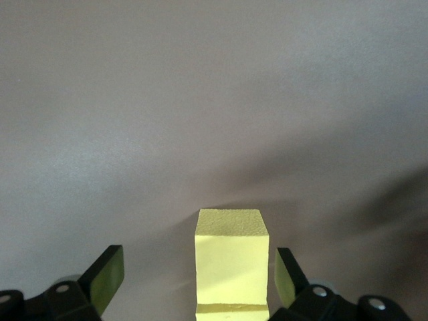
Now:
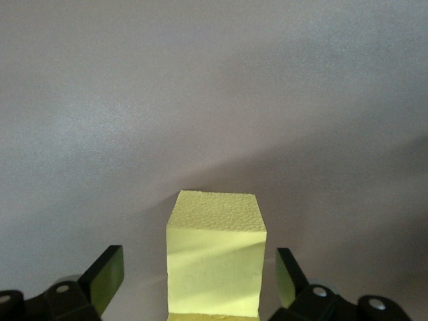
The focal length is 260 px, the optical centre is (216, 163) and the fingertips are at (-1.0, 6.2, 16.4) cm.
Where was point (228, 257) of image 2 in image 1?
[241, 256]
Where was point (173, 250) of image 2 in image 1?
[200, 253]
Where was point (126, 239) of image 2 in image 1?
[154, 251]
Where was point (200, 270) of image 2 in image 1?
[221, 268]
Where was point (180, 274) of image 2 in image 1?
[205, 272]
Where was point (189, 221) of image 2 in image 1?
[211, 230]
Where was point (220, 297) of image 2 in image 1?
[237, 289]
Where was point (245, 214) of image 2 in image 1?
[252, 224]
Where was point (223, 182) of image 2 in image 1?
[234, 202]
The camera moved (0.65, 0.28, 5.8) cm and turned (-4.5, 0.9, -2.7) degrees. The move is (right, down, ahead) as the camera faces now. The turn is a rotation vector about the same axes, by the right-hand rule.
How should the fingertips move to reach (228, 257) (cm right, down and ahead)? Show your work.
Match in image 1: (241, 256)
Lens distortion: small
Corrected for the turn = (241, 256) rotated by (4.5, -0.9, 2.7) degrees = (233, 234)
Disparity in y = 234 - 257 = -23 px
Pixels from centre = 234 - 163 = 71 px
Depth = (focal length × move down - pixels from centre × move ahead) / disparity = (260 × 0.28 - 71 × 5.8) / (-23) = (72.8 - 411.8) / (-23) = -339 / (-23) = 14.7 cm
Right of the camera = (x - centre x) × depth / focal length = (228 - 216) × 14.7 / 260 = 0.7 cm
Down from the camera = (y - centre y) × depth / focal length = (257 - 163) × 14.7 / 260 = 5.3 cm
Offset = (right, down, depth) - fingertips = (0.7, 5.3, 14.7) - (-1.0, 6.2, 16.4) = (1.7, -0.9, -1.7) cm
Is that point where the fingertips would close? maybe
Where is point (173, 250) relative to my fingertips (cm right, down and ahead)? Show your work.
Match in image 1: (200, 253)
Lens distortion: small
Corrected for the turn = (200, 253) rotated by (4.5, -0.9, 2.7) degrees = (193, 230)
Disparity in x = 193 - 173 = 20 px
Pixels from centre = 193 - 216 = -23 px
Depth = (focal length × move right - pixels from centre × move ahead) / disparity = (260 × 0.65 - (-23) × 5.8) / 20 = (169 - (-133.4)) / 20 = 302.4 / 20 = 15.1 cm
Right of the camera = (x - centre x) × depth / focal length = (173 - 216) × 15.1 / 260 = -2.5 cm
Down from the camera = (y - centre y) × depth / focal length = (250 - 163) × 15.1 / 260 = 5.1 cm
Offset = (right, down, depth) - fingertips = (-2.5, 5.1, 15.1) - (-1.0, 6.2, 16.4) = (-1.5, -1.1, -1.3) cm
Is that point where the fingertips would close? maybe
